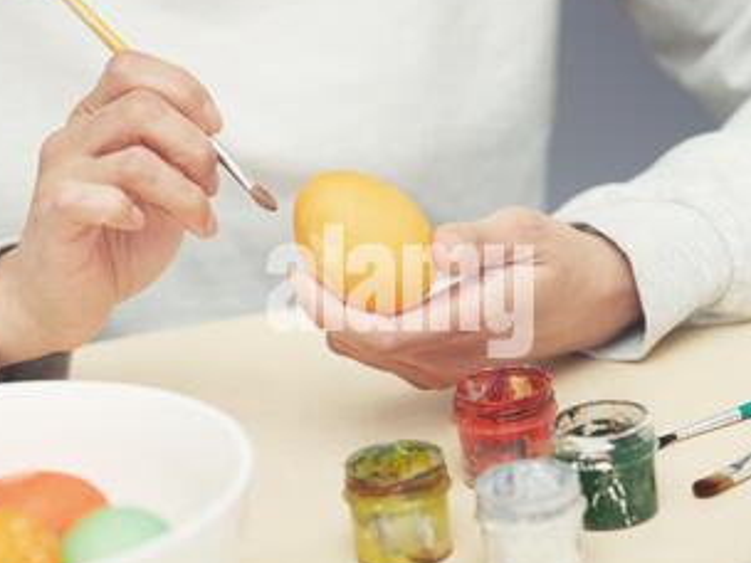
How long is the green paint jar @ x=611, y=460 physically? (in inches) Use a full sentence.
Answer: The real-world length of the green paint jar @ x=611, y=460 comes to approximately 1.7 in.
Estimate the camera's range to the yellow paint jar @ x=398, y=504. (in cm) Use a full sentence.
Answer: In camera coordinates, the yellow paint jar @ x=398, y=504 has a depth of 60.6 cm.
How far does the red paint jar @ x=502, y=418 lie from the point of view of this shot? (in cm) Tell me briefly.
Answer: The depth of the red paint jar @ x=502, y=418 is 65.4 cm.
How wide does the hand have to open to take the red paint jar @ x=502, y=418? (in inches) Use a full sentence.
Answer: From the image, the width of the red paint jar @ x=502, y=418 is estimated at 1.6 in.
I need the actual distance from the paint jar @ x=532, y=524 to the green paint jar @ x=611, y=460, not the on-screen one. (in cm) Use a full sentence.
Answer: The segment joining the paint jar @ x=532, y=524 and the green paint jar @ x=611, y=460 has a length of 4.8 cm.
